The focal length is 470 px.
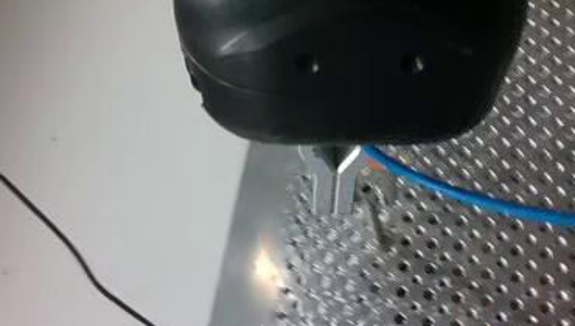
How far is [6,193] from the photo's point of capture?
49.6 cm

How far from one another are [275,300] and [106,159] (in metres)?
0.232

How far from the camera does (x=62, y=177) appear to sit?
487 millimetres

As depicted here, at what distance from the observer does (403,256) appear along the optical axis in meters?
0.369

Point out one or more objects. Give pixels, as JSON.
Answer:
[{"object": "thin black wire", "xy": [67, 244]}]

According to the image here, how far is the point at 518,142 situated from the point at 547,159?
0.025 m

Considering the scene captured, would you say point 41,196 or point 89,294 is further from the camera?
point 41,196

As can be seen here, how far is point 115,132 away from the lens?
493mm

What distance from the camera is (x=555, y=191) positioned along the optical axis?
14.25 inches

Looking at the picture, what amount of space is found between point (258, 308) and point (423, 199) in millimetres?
160

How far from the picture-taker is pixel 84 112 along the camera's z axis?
0.514 metres

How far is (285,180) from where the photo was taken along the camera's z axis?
0.421m

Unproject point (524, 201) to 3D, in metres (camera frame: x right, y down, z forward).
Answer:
(0.183, 0.029, 0.363)

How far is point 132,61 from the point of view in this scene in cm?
52.6

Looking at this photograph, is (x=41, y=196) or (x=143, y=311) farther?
(x=41, y=196)

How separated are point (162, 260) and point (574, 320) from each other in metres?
0.327

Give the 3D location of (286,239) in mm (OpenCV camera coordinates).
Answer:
(-1, 65, 398)

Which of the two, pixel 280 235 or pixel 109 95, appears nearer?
pixel 280 235
